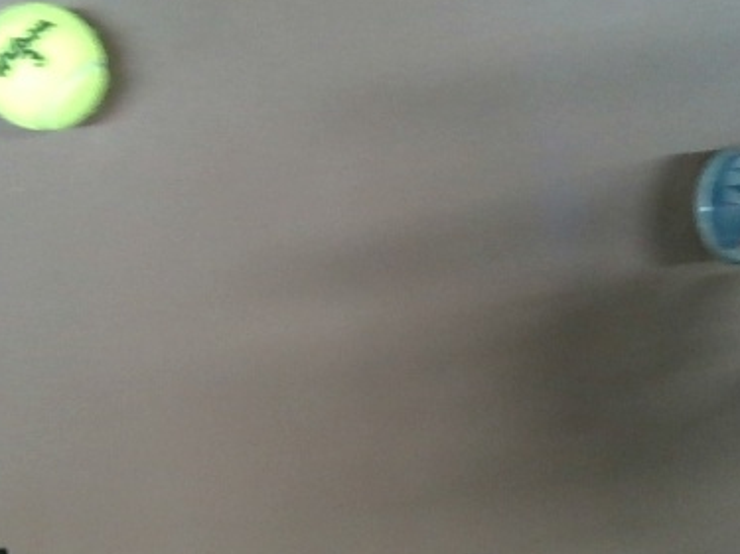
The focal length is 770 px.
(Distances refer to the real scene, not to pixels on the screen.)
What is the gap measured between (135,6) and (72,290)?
18.1 cm

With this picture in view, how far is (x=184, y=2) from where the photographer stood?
0.448 m

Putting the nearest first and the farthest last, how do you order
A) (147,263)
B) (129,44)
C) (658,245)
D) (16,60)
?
(16,60), (129,44), (147,263), (658,245)

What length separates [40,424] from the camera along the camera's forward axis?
0.502 metres

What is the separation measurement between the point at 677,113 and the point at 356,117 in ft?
0.690

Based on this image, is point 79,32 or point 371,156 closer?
point 79,32

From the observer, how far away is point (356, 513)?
0.563 m

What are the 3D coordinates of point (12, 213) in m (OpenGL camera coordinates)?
(-0.225, 0.040, -0.461)

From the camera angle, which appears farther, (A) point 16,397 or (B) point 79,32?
(A) point 16,397

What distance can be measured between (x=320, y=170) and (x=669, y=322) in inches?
10.71

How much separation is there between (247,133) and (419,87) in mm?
110

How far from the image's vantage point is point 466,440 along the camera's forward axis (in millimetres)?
561

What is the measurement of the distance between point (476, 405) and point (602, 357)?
9.5 cm

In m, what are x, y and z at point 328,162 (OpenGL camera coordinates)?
(-0.027, 0.072, -0.488)

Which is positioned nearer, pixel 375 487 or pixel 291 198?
pixel 291 198

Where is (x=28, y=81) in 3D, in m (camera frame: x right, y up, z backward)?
(-0.180, 0.103, -0.389)

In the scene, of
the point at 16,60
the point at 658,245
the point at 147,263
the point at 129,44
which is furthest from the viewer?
the point at 658,245

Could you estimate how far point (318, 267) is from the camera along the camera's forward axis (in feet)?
1.661

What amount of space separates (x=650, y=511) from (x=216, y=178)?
1.362 feet

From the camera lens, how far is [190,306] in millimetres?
498

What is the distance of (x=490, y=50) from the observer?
1.602 feet

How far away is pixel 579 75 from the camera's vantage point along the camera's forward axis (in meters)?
0.503

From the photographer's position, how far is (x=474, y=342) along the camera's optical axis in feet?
1.774
